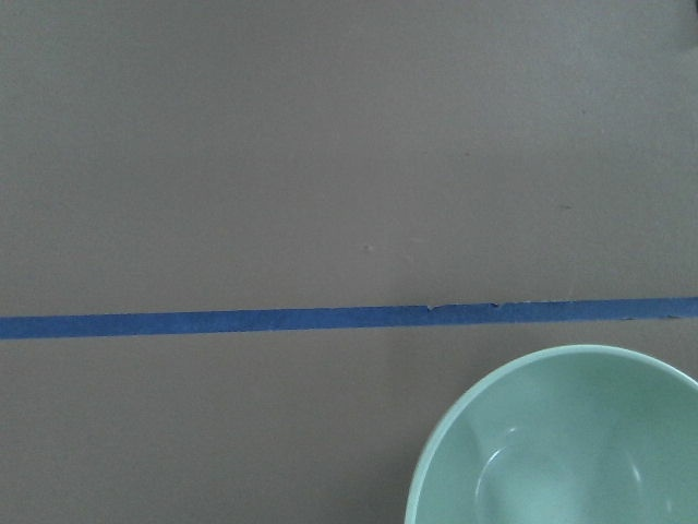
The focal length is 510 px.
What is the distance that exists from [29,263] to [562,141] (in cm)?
26.7

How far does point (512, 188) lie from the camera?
25.6 centimetres

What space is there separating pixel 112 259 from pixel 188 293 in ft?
0.127

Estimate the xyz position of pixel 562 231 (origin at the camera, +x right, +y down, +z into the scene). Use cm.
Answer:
(10.6, -1.6, 25.3)

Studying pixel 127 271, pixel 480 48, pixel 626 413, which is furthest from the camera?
pixel 480 48

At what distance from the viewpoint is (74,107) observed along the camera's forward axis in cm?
25.0

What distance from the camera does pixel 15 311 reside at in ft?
0.754

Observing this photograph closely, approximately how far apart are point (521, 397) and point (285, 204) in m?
0.139

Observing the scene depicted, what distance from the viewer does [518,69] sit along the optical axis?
0.269 metres

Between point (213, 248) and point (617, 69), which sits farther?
point (617, 69)

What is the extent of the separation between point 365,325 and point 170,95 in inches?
5.93

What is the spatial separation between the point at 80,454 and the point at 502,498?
0.605 ft

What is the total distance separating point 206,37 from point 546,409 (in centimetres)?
24.4

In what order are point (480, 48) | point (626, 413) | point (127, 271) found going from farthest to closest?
point (480, 48) → point (127, 271) → point (626, 413)

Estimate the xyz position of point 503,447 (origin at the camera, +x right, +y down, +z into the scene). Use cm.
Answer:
(6.7, 7.9, 22.1)

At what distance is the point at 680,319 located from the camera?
0.812 ft

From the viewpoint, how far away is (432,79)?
265 mm

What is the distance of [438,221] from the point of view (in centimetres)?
25.0

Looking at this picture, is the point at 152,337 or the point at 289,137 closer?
the point at 152,337

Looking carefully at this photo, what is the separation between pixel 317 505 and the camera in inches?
8.73

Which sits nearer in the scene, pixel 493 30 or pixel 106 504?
pixel 106 504

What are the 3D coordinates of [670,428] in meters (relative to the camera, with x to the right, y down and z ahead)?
(0.134, 0.068, 0.212)

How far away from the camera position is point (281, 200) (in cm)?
24.7
